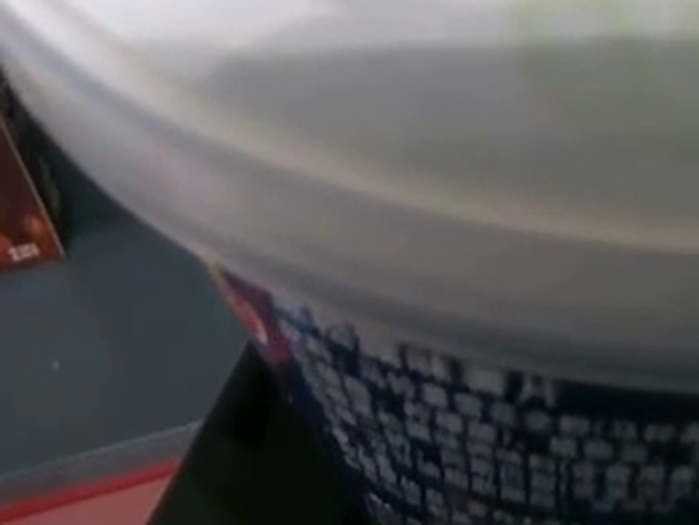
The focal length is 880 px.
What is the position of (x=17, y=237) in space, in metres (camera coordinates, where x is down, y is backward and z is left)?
(-0.011, -0.387, 0.134)

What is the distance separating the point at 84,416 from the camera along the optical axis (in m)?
0.338

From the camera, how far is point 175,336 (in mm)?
359

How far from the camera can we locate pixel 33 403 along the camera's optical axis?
1.133ft

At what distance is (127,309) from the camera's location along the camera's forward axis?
37.4 cm

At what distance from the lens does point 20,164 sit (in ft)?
1.198

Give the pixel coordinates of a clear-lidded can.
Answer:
(622,140)

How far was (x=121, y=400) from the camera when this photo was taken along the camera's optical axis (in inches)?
13.38

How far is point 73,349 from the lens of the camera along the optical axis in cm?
36.2

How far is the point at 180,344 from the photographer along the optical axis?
1.168 ft
